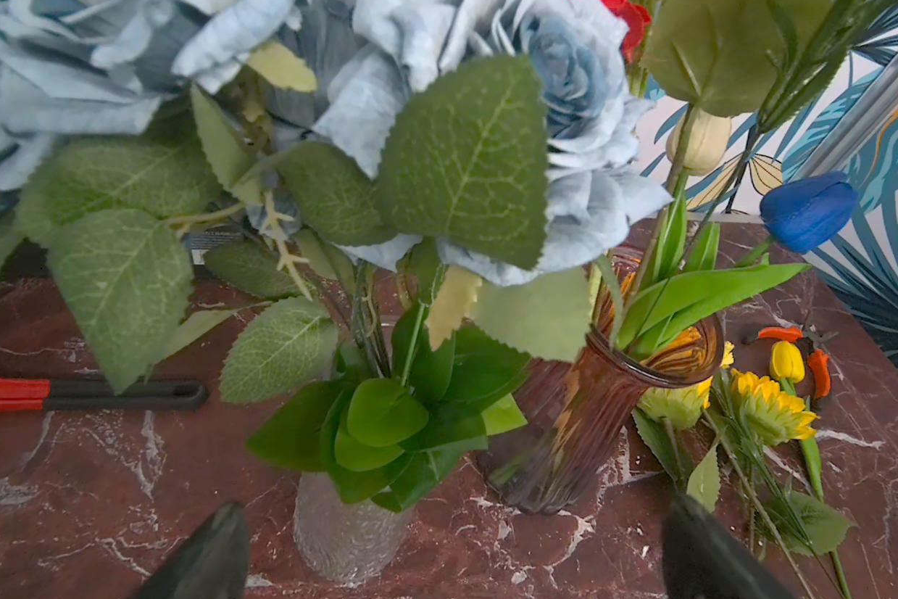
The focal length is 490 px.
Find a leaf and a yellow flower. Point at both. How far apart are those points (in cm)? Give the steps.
Leaf: pixel (459, 185), depth ~ 9.0 cm
Yellow flower: pixel (769, 409), depth ~ 48.3 cm
Gap in the image plane ~ 35.2 cm
Depth gap = 48.3 - 9.0 = 39.3 cm
Distance = sqrt(gap in the image plane**2 + depth gap**2) = sqrt(35.2**2 + 39.3**2) = 52.8 cm
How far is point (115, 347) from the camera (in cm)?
12.3
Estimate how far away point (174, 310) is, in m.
0.127
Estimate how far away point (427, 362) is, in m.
0.222
